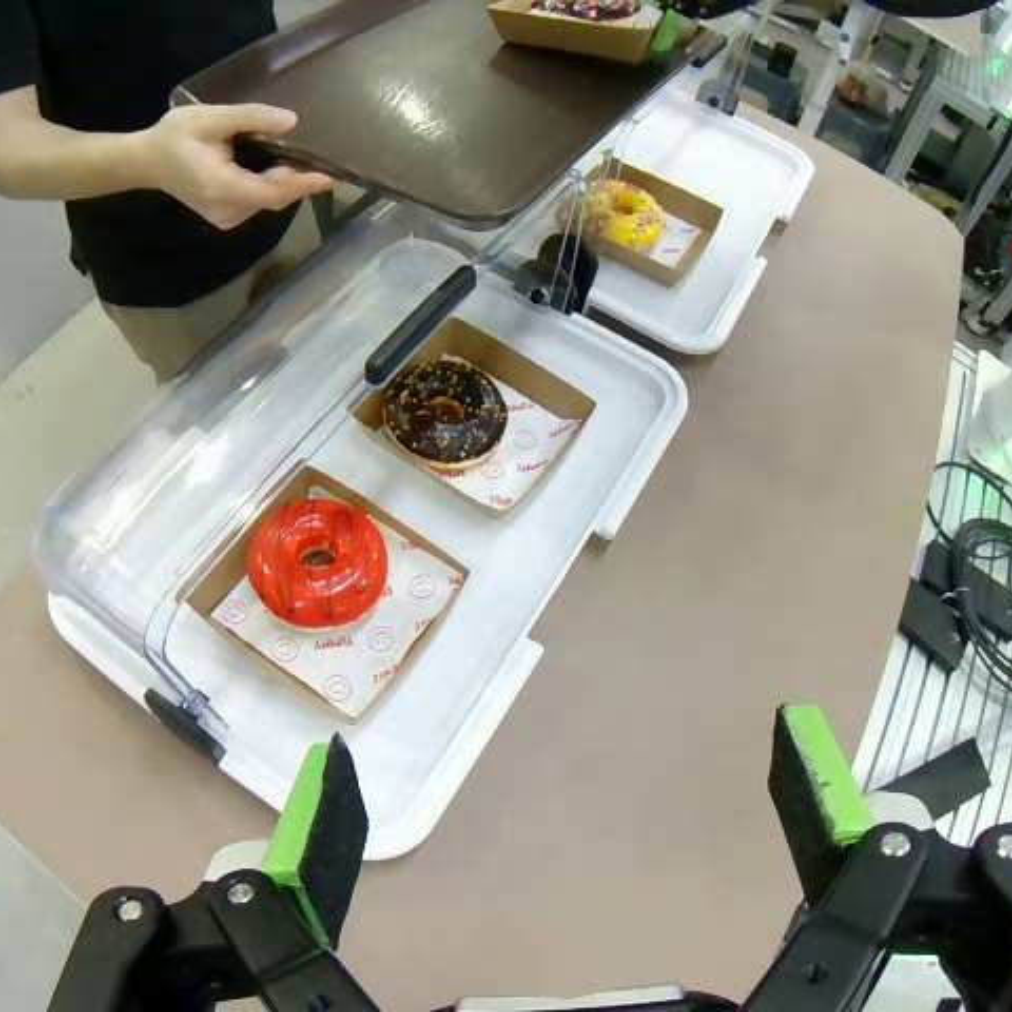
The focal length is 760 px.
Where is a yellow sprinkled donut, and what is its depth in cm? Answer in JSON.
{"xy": [627, 216], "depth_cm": 71.0}
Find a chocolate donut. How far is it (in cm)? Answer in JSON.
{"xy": [443, 405], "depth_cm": 56.9}
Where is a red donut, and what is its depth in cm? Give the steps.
Position in the image: (317, 553)
Edges: (247, 563), (386, 563)
Apparent span = 386 - 247 = 139 px
Actual span ≈ 9.1 cm
Distance = focal length × actual span / apparent span = 760 × 9.1 / 139 = 49.8 cm
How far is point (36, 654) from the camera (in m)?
0.46
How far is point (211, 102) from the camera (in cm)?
46.2
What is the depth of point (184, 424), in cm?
37.3
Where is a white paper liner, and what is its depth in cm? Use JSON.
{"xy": [344, 665], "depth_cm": 48.4}
